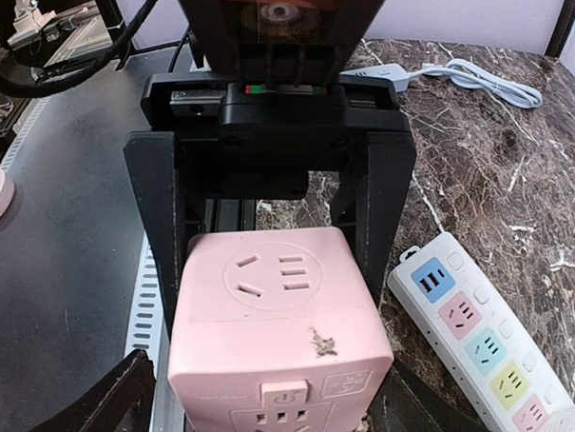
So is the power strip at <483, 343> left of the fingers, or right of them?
right
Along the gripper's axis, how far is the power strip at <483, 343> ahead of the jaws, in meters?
0.085
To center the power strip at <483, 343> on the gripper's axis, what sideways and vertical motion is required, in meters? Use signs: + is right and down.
0.191, 0.116
